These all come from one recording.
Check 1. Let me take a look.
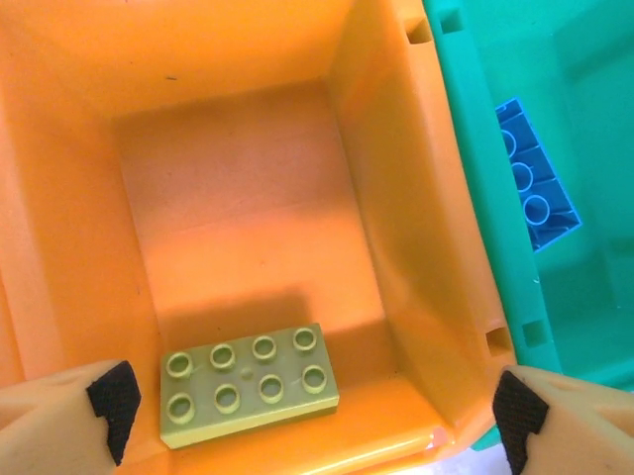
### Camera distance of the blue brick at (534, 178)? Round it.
17 centimeters

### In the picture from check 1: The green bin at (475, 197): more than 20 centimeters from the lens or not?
Nope

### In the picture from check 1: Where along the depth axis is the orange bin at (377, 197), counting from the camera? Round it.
15 centimeters

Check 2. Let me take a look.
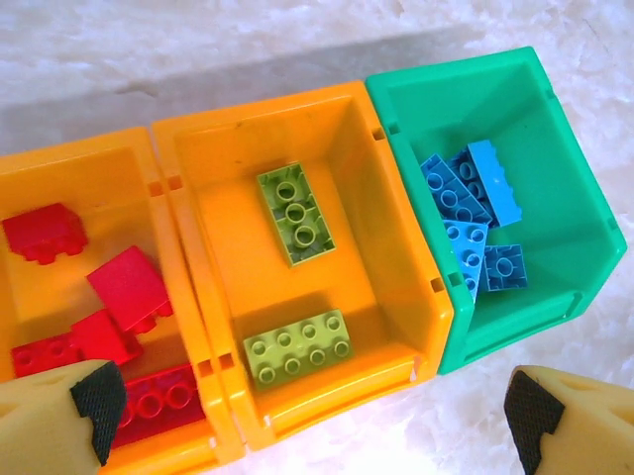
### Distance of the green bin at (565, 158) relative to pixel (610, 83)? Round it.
20 centimeters

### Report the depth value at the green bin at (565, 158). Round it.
24 centimeters

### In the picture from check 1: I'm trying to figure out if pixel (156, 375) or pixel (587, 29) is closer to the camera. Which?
Pixel (156, 375)

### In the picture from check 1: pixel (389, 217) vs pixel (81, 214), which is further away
Pixel (389, 217)

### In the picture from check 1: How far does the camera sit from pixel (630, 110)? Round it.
17 centimeters

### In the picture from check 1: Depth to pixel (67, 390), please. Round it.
7 centimeters

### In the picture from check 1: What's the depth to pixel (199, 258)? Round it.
17 centimeters

